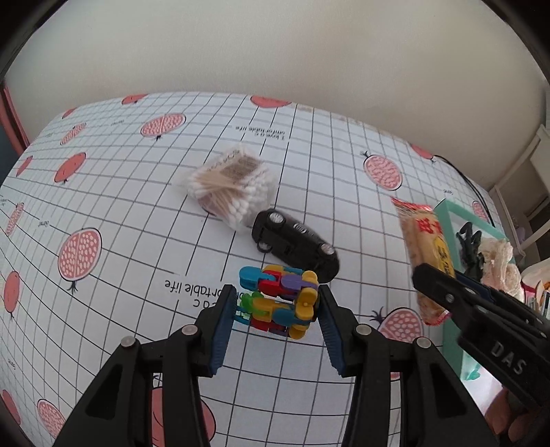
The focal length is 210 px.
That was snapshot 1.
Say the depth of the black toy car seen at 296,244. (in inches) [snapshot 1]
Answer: 6.0in.
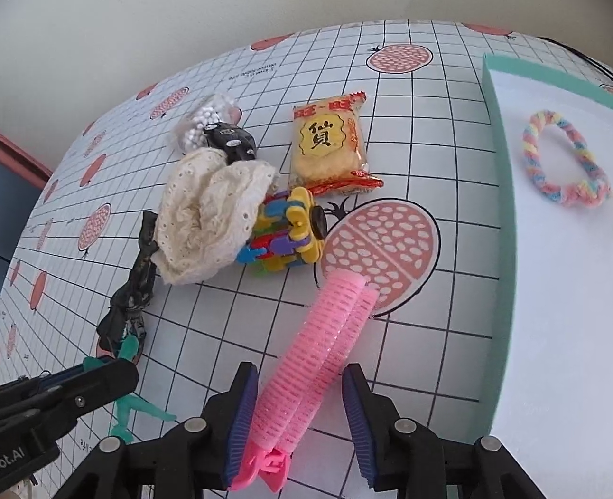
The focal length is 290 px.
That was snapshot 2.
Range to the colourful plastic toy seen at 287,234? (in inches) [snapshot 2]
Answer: 5.3in.
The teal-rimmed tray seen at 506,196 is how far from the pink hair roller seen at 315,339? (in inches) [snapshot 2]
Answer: 4.7in.
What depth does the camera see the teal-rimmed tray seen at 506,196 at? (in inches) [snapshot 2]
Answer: 4.8in.
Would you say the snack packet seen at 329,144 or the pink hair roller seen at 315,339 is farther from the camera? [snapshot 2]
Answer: The snack packet.
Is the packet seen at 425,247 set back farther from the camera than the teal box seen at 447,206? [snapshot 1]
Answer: No.
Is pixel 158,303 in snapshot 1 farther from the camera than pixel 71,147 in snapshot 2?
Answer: No.
